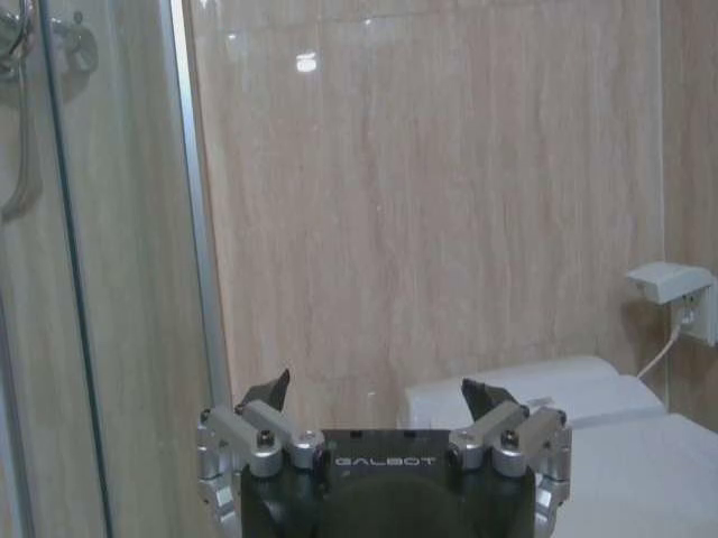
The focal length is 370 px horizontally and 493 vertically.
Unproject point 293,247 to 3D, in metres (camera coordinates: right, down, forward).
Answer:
(-0.154, -0.047, 0.806)

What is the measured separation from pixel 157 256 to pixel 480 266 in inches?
27.24

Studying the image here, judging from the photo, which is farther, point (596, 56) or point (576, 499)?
point (596, 56)

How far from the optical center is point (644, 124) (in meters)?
0.843

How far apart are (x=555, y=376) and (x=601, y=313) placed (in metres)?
0.284

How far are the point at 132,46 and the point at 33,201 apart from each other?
32.0cm

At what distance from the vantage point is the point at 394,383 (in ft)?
2.745

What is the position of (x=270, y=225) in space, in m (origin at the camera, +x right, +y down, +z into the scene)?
(-0.203, -0.082, 0.802)

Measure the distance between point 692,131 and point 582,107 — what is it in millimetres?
220

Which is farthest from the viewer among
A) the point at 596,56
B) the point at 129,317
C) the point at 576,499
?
the point at 596,56

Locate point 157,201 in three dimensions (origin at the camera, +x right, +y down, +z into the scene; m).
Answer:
(-0.416, -0.114, 0.735)

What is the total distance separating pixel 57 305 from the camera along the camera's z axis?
0.766 meters

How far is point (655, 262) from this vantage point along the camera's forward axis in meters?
0.799

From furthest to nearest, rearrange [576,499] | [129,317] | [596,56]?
[596,56] → [129,317] → [576,499]

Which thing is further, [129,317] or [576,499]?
[129,317]

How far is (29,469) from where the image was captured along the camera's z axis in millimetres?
742

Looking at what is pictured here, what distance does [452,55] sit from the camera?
806 millimetres

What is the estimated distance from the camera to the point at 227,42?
79.0 cm

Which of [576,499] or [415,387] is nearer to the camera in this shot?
[576,499]

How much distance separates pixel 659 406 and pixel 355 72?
725 mm

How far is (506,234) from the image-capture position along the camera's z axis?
32.92 inches

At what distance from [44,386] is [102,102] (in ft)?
1.524

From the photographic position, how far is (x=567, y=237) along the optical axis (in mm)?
848
